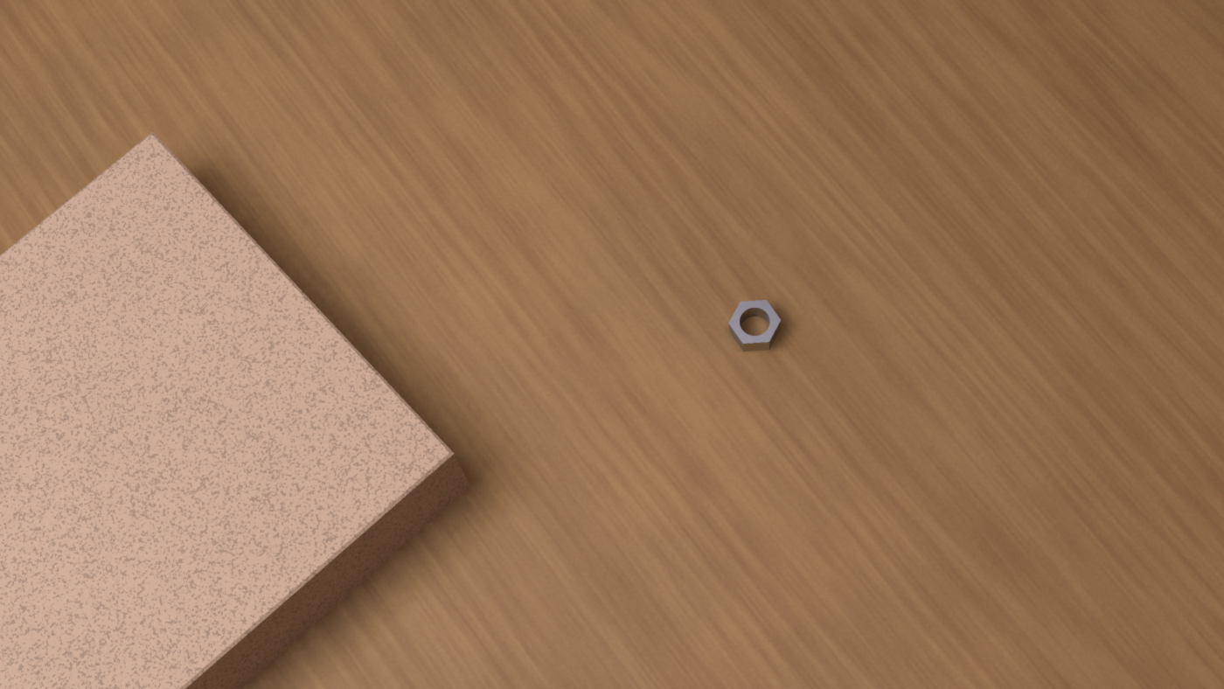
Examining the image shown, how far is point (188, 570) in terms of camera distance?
1.821 feet

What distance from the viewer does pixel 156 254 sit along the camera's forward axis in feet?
1.931

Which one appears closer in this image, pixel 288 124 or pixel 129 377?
pixel 129 377

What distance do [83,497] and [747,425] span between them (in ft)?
0.599

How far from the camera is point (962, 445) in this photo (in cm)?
58.3

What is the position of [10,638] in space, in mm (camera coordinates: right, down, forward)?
(-158, 77, 552)

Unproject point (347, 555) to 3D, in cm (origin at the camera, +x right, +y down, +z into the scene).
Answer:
(-7.0, 5.6, 55.9)

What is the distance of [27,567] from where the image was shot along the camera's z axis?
0.559 m

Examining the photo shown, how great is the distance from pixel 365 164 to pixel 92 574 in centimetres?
15.0

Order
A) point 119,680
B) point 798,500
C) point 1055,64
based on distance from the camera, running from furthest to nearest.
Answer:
1. point 1055,64
2. point 798,500
3. point 119,680

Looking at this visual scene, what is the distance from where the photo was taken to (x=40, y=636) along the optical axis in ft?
1.811

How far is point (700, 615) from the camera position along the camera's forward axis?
57.2 cm

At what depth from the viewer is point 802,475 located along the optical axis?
1.915 ft

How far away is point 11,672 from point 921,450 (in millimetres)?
251

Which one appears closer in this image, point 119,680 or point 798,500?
point 119,680

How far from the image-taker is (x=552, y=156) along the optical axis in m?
0.625

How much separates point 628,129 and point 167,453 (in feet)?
0.547
